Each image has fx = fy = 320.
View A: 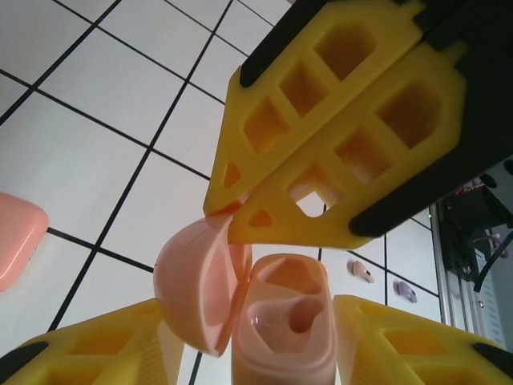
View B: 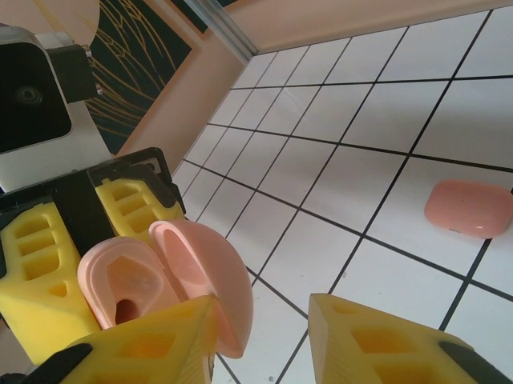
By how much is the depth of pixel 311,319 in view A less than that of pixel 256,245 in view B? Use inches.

13.8 inches.

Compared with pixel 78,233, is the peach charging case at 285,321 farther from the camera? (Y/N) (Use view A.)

N.

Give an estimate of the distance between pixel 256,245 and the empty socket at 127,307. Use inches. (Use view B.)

Approx. 13.1 inches.

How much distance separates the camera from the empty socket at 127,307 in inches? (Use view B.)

Approx. 3.6 inches.

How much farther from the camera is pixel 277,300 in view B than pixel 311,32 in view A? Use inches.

11.2 inches.

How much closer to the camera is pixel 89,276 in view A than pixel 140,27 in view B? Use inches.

17.9 inches.

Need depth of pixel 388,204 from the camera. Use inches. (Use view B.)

Approx. 12.7 inches.

